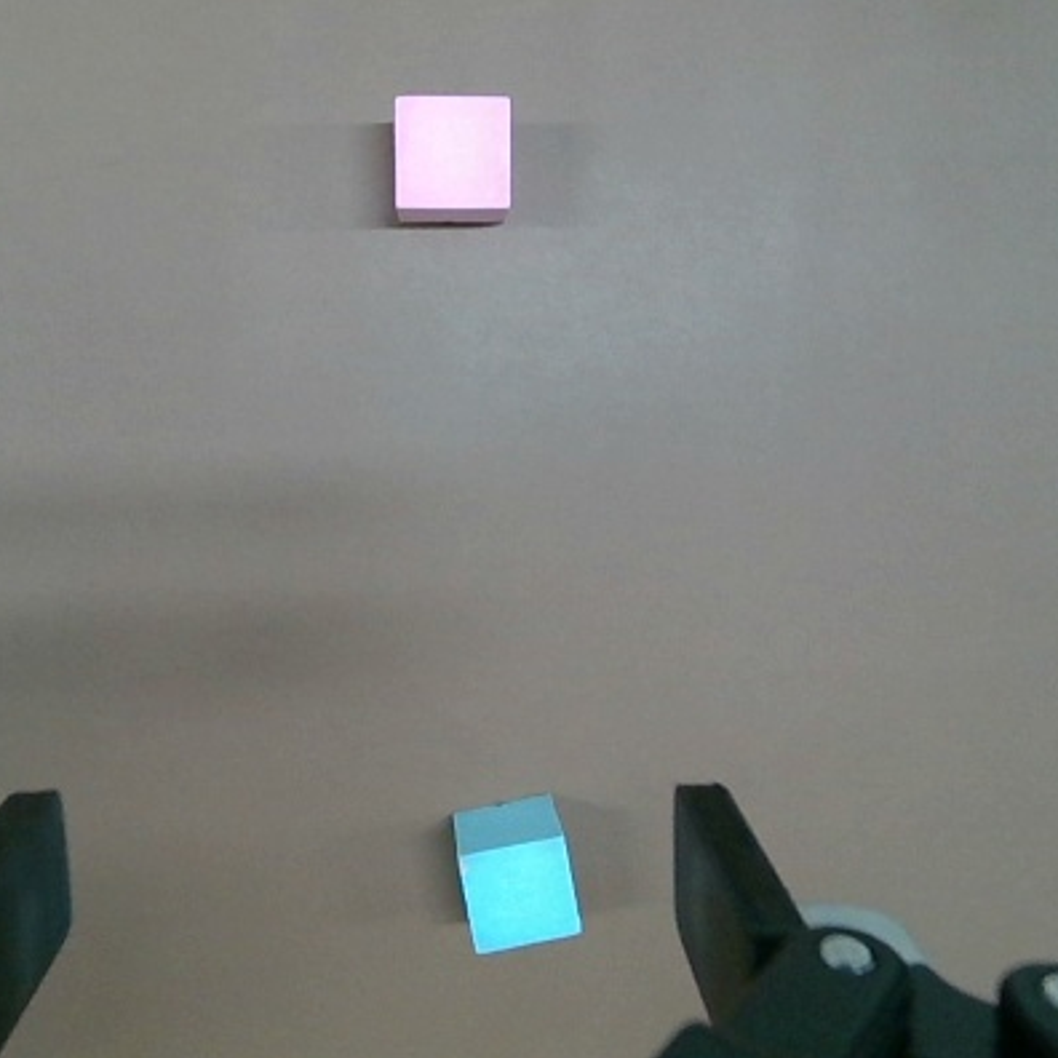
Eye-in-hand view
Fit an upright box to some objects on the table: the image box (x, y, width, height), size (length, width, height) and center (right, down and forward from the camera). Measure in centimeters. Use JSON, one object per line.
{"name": "light blue cube", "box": [454, 794, 128, 160], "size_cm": [6.9, 6.2, 5.2], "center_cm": [-0.9, 19.8, 63.2]}

